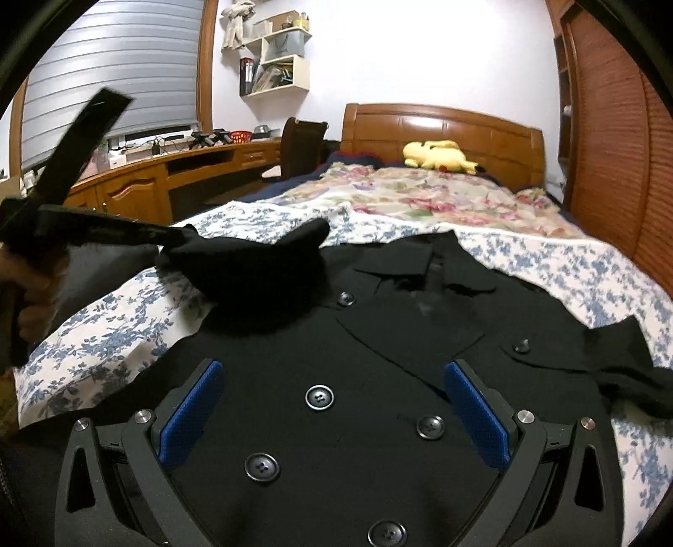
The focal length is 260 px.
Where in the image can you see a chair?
(x=301, y=142)
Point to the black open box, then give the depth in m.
There isn't a black open box in this view.
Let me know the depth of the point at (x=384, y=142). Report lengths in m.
approx. 1.5 meters
